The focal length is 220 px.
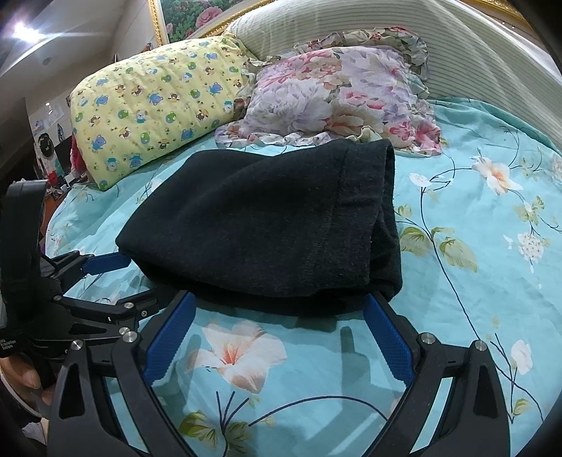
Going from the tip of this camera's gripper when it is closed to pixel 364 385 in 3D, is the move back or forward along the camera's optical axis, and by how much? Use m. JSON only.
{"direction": "back", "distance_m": 0.029}

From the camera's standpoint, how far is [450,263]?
140mm

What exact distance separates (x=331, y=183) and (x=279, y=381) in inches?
5.18

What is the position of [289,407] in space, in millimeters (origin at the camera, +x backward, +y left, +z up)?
(-98, -6, -105)

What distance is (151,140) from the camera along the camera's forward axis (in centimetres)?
38.7

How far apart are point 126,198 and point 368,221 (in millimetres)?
451

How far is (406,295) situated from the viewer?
0.452 ft

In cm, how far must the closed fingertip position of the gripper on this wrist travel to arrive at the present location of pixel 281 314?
3.2

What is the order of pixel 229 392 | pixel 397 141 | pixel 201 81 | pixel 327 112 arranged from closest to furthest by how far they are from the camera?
pixel 229 392, pixel 397 141, pixel 327 112, pixel 201 81

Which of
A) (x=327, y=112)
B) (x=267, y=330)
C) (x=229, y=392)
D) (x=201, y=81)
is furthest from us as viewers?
(x=201, y=81)

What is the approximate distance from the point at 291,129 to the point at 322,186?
0.313 m

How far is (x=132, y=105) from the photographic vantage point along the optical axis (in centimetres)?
34.4

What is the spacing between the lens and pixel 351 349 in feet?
0.395

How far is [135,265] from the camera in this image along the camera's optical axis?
218mm

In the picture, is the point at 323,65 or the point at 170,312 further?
the point at 323,65

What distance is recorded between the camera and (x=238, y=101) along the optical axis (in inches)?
18.22

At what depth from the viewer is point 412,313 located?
0.413 feet

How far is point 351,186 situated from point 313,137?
0.265m

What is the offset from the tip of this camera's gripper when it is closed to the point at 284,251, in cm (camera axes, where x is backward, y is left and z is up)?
(-0.6, -0.2, 2.4)

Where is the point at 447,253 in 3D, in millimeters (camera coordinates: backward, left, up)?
(-147, -148, -19)

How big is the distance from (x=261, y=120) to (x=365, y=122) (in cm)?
21.8

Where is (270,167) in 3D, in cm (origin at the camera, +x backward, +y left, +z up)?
(-15.2, 0.6, 4.7)

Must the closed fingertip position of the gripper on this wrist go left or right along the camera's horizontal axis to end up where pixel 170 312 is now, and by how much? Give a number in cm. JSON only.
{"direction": "left", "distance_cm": 5.3}

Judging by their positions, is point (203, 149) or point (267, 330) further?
point (203, 149)

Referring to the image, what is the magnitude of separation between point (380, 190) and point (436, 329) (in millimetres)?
107

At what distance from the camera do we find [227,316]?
15.7cm

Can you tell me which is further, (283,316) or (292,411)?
(283,316)
